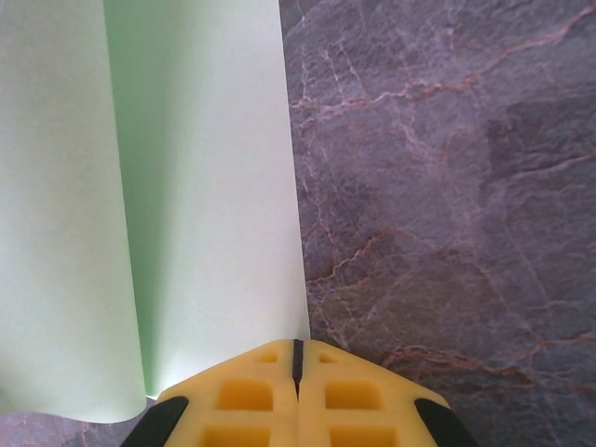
Check which of point x=184, y=124 and point x=356, y=372 is farther from the camera. Tell me briefly. Point x=184, y=124, I'd say.
Estimate the camera's range to the paper at x=205, y=186. Measure in cm. Tell me briefly. Approximately 9.3 cm.
does point x=266, y=92 sit further than 3 cm away from the lens
Reply YES or NO. YES
Tell me how far into the scene point x=67, y=184 sits, measured from the camera. Measure in cm. Answer in a sentence. Point x=67, y=184 sits about 9.3 cm away.
Not the pixel distance, the real one: how far is point x=67, y=184 from the paper at x=205, y=186 (cm)? Tell me briefly. Just about 3.5 cm.
